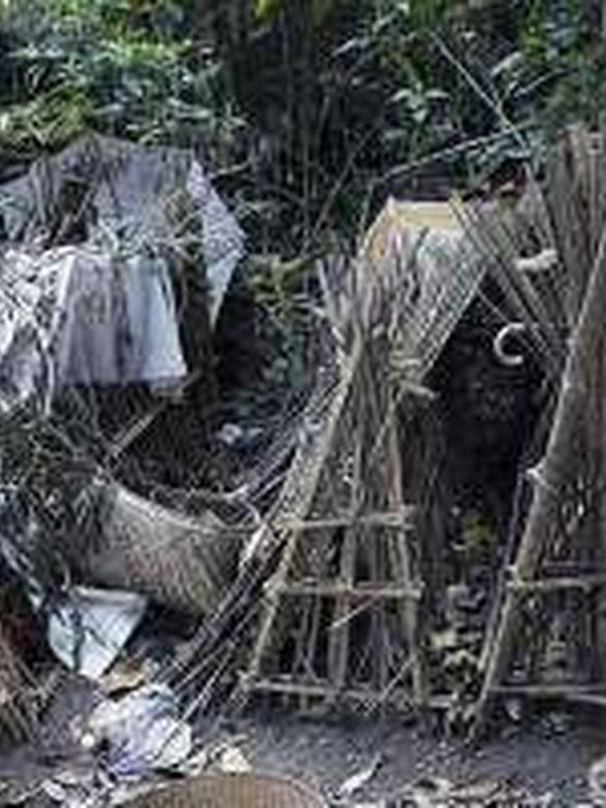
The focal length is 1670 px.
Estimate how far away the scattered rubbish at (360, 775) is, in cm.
381.6
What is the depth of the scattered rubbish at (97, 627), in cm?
449.6
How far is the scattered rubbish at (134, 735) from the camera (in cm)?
410.5
